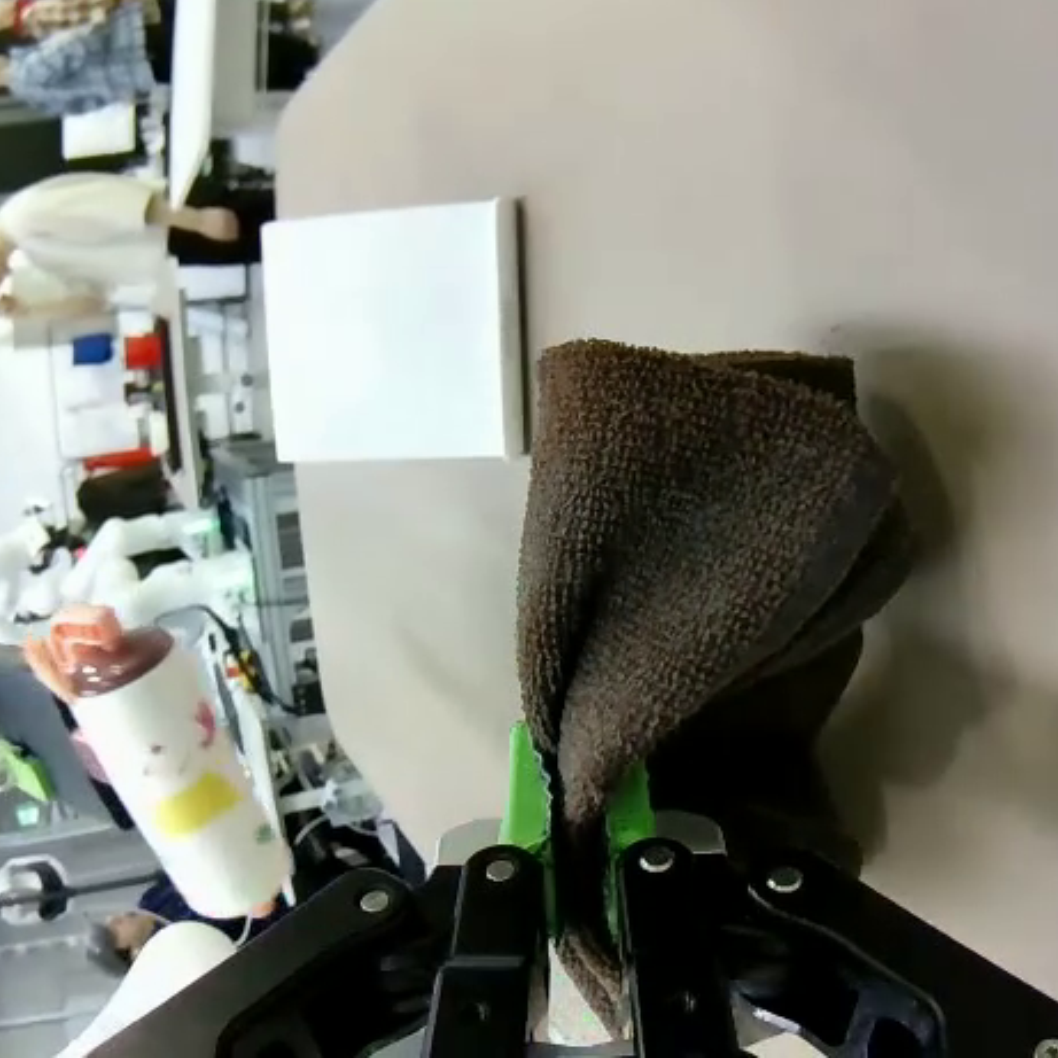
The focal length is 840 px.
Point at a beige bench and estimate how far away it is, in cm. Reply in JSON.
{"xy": [1006, 207], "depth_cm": 14.9}
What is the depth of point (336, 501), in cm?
65.1
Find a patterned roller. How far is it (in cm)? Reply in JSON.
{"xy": [175, 769], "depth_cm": 25.1}
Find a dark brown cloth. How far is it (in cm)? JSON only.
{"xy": [698, 542], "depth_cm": 12.5}
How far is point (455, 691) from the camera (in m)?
0.47
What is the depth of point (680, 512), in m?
0.13
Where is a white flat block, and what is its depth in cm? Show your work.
Position in the image: (393, 331)
Opposite edges: (389, 213), (397, 461)
Size in pixels = sqrt((397 - 389)^2 + (461 - 213)^2) = 248 px
Actual size ≈ 10.7 cm
Depth = focal length * actual size / size in pixels = 840 * 10.7 / 248 = 36.2 cm
